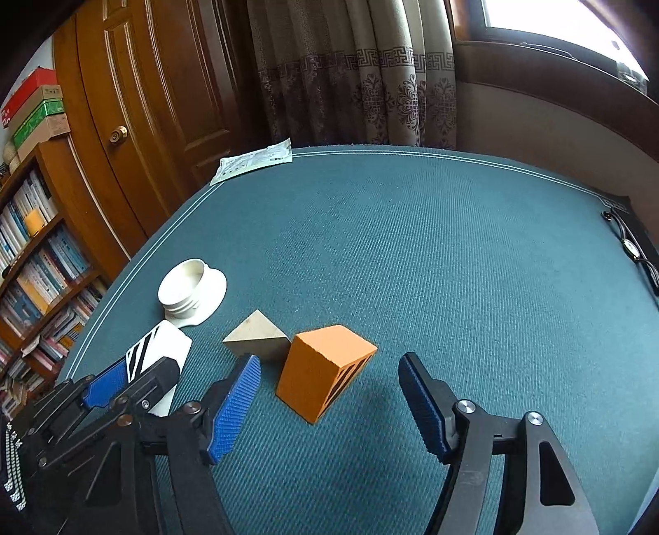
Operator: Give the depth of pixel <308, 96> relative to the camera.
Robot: It's 551 millimetres away.
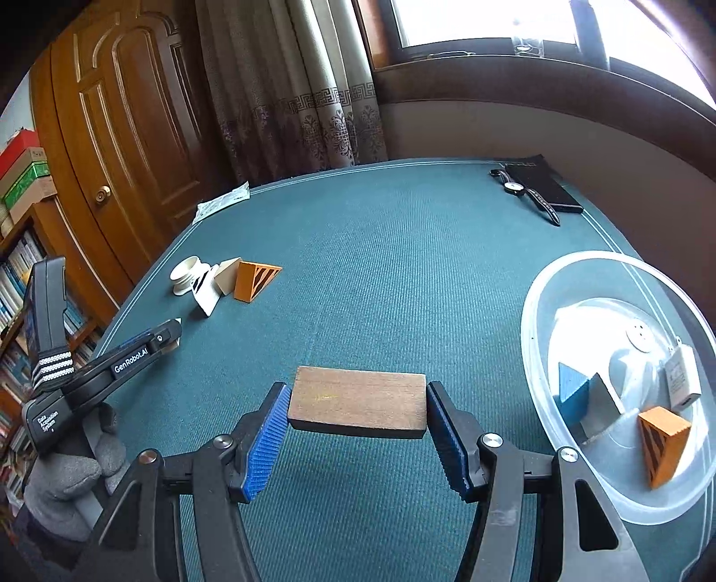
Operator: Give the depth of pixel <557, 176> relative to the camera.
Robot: It's 358 millimetres away.
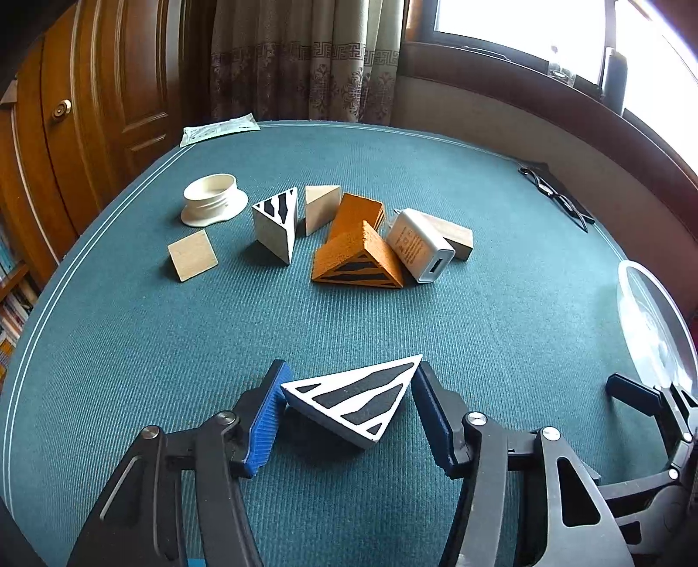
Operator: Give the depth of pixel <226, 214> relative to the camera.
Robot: It's 204 millimetres away.
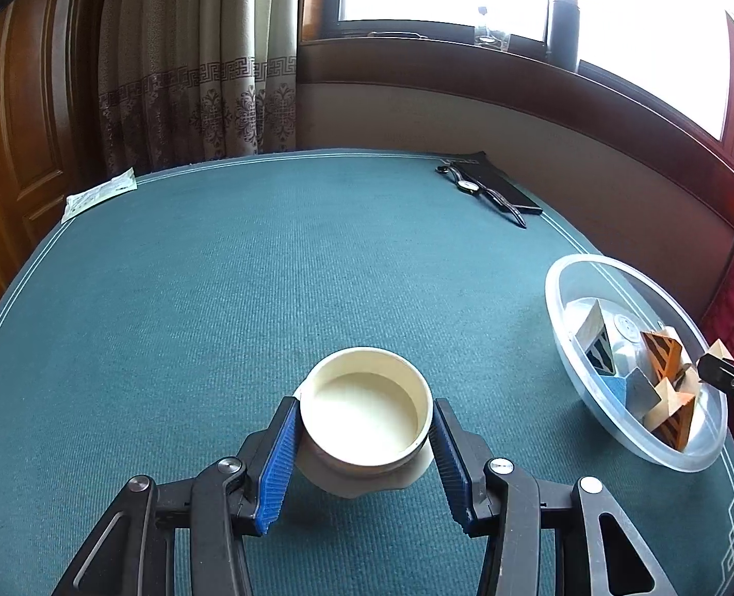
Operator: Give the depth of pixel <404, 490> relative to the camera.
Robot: It's 130 millimetres away.
